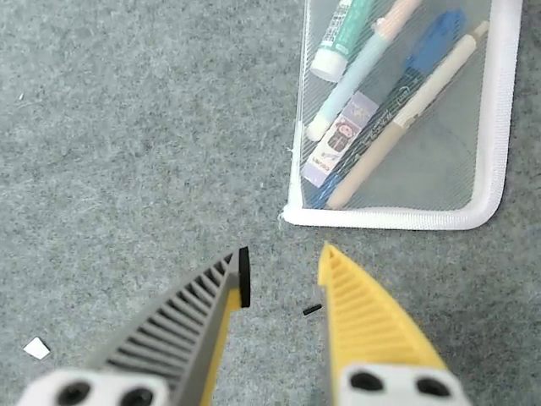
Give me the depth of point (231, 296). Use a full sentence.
Relative to the camera, point (231, 296) sits at a depth of 111mm.

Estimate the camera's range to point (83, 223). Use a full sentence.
The distance between the lens and point (83, 223) is 263mm.

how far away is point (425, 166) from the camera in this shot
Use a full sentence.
Looking through the camera, point (425, 166) is about 241mm away.

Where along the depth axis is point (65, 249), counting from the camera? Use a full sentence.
The image puts point (65, 249) at a depth of 266mm.

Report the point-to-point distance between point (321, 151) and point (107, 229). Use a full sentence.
A straight line from point (321, 151) to point (107, 229) would be 152mm long.

